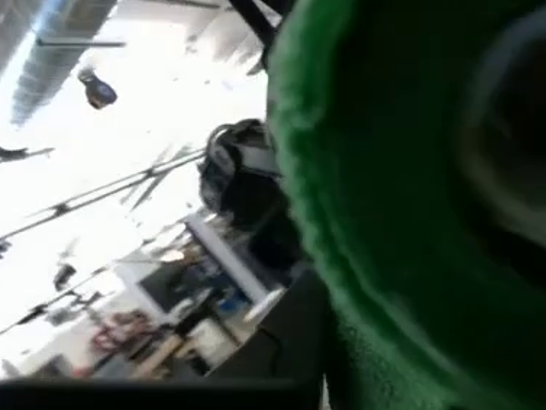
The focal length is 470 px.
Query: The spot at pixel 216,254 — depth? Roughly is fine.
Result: Approximately 380 centimetres.
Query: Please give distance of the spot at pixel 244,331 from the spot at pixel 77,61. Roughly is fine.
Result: Approximately 284 centimetres.
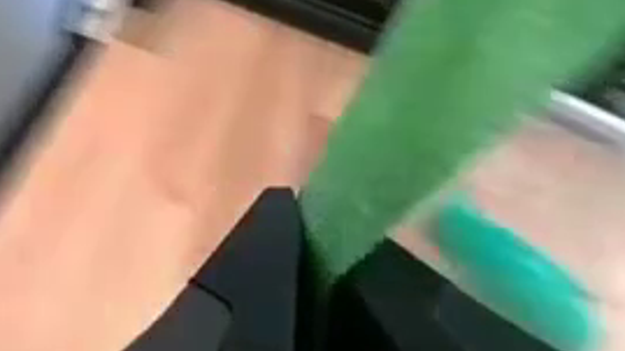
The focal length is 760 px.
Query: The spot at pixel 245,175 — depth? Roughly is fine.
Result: Approximately 45 centimetres.
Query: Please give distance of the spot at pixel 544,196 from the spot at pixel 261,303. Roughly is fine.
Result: Approximately 50 centimetres.
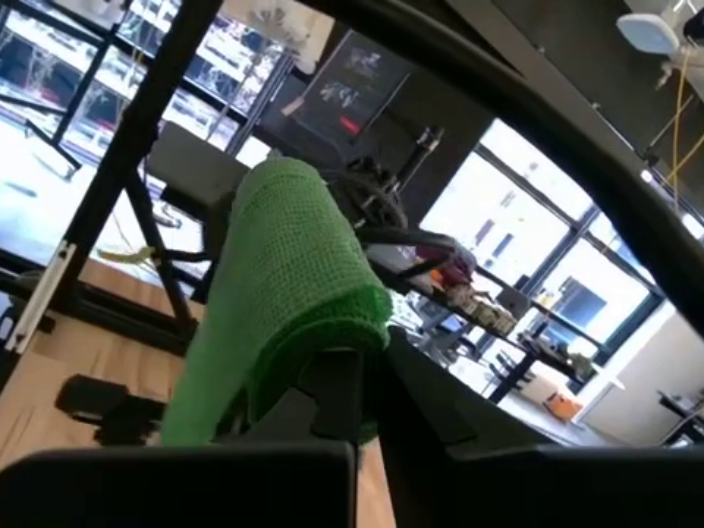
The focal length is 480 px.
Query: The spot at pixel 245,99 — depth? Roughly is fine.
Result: Approximately 334 centimetres.
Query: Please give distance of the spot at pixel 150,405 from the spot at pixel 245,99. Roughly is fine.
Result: Approximately 338 centimetres.
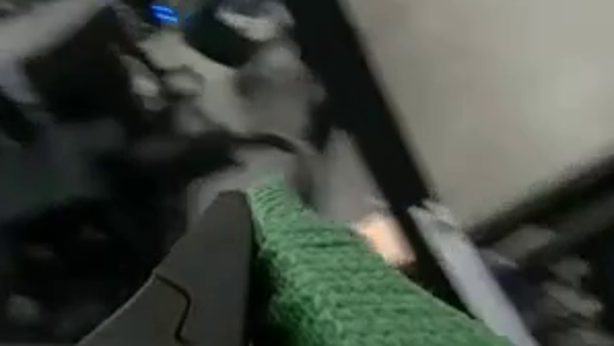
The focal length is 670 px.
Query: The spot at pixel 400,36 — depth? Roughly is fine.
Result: Approximately 305 centimetres.
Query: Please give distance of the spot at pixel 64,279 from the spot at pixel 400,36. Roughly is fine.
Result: Approximately 295 centimetres.
